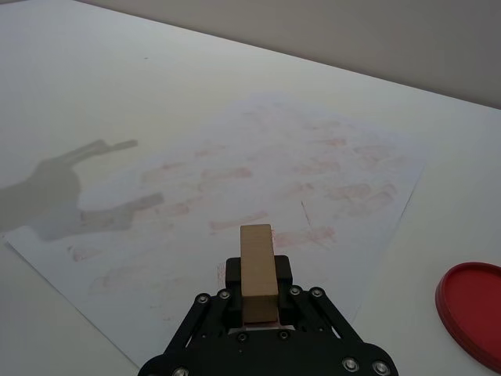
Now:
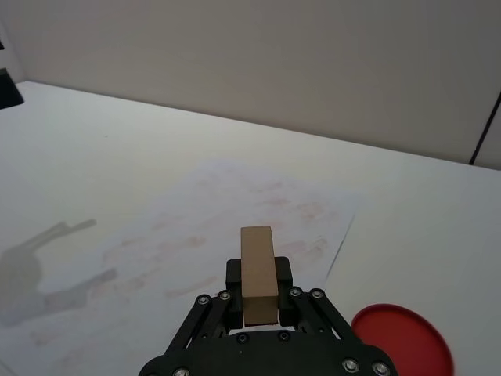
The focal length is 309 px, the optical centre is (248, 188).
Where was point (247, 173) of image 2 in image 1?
[301, 109]
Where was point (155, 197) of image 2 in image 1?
[199, 125]
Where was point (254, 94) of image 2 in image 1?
[312, 23]
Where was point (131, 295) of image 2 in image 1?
[173, 221]
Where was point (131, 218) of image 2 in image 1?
[172, 144]
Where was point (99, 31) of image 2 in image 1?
out of view
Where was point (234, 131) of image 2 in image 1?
[285, 65]
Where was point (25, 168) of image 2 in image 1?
[61, 84]
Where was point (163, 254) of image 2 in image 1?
[208, 183]
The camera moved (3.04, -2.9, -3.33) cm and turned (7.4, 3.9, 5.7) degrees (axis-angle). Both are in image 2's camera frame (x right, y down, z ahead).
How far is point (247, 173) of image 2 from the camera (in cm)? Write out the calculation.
Same point in image 1: (301, 109)
Lens distortion: small
Without the rotation = (301, 109) rotated by (-7.4, -3.9, -5.7) degrees = (273, 147)
Shift in x = 273 − 247 = 26 px
Pixels from centre = 273 − 248 = 25 px
Depth = (focal length × move right − pixels from centre × move ahead) ÷ shift = (309 × 3.04 − 25 × (-3.33)) ÷ 26 = (939.36 − (-83.25)) ÷ 26 = 1022.61 ÷ 26 = 39.3 cm
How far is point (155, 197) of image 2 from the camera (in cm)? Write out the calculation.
Same point in image 1: (199, 125)
Lens distortion: small
Without the rotation = (199, 125) rotated by (-7.4, -3.9, -5.7) degrees = (174, 171)
Shift in y = 171 − 197 = -26 px
Pixels from centre = 171 − 188 = -17 px
Depth = (focal length × move down − pixels from centre × move ahead) ÷ shift = (309 × (-2.9) − (-17) × (-3.33)) ÷ (-26) = (-896.1 − 56.61) ÷ (-26) = -952.71 ÷ (-26) = 36.6 cm
